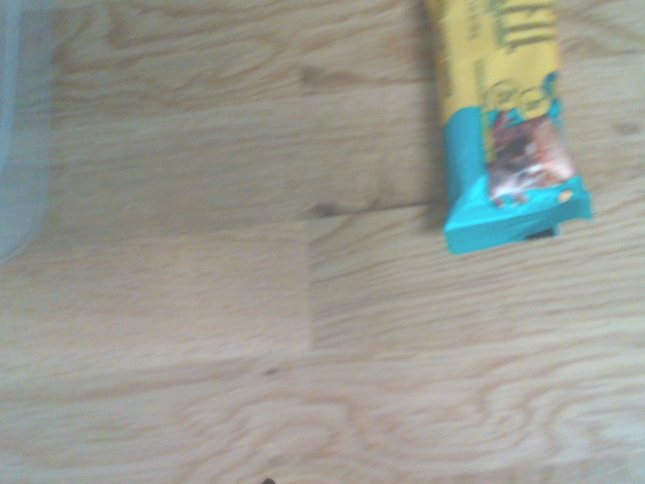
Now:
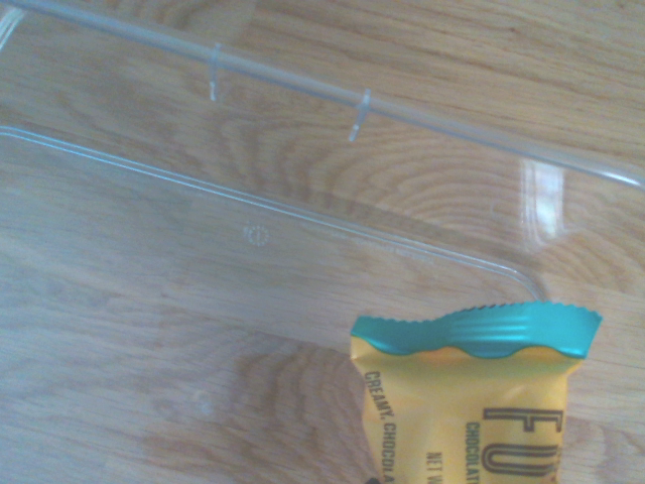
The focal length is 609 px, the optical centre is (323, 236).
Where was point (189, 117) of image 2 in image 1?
out of view
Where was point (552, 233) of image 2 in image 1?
out of view
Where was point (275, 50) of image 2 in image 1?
out of view
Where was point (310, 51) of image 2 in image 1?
out of view
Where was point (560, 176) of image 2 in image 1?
out of view
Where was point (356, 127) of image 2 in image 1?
out of view
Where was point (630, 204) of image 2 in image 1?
out of view
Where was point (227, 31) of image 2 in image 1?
out of view
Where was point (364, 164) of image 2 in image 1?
out of view
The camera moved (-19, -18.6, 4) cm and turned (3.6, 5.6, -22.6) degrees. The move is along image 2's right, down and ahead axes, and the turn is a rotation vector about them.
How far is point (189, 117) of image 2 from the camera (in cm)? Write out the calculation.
Match in image 1: out of view, so can't triangulate
Depth by eye ≈ 22.2 cm
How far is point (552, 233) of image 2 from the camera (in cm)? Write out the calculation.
Match in image 1: out of view, so can't triangulate
Depth by eye ≈ 23.2 cm
